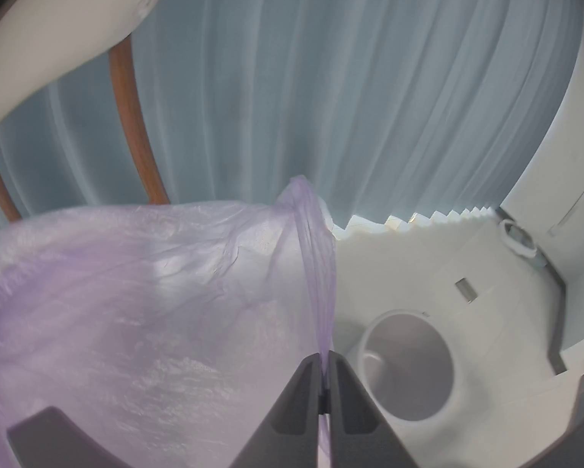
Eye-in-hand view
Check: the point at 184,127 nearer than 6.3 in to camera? No
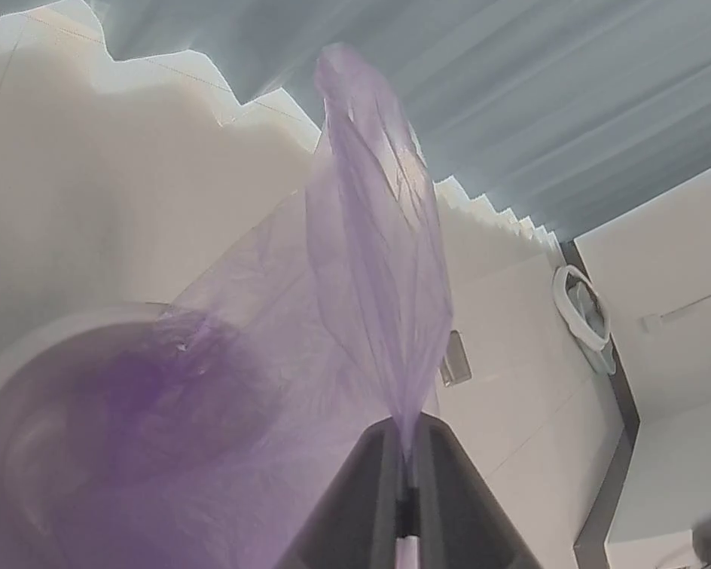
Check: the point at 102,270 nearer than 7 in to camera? No
